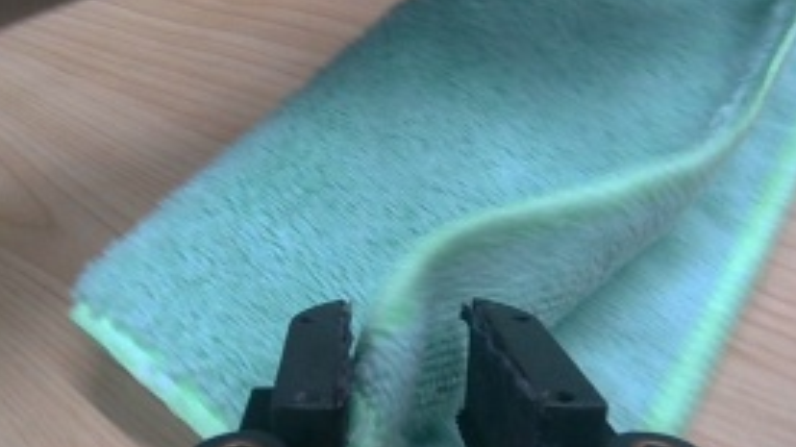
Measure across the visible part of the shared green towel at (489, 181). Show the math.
Physical span ≈ 13.2 cm
Opposite edges: (310, 86), (737, 314)
Span in the image = √((737 − 310)² + (314 − 86)²) = 484 px
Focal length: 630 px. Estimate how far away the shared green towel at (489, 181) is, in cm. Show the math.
Depth = focal length × physical span / span in the image = 630 × 13.2 / 484 = 17.2 cm
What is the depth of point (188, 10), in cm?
26.0
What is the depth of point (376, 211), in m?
0.165
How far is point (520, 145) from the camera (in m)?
0.173
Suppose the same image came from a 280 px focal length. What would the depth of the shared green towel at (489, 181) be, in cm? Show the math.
Depth = focal length × physical span / span in the image = 280 × 13.2 / 484 = 7.6 cm
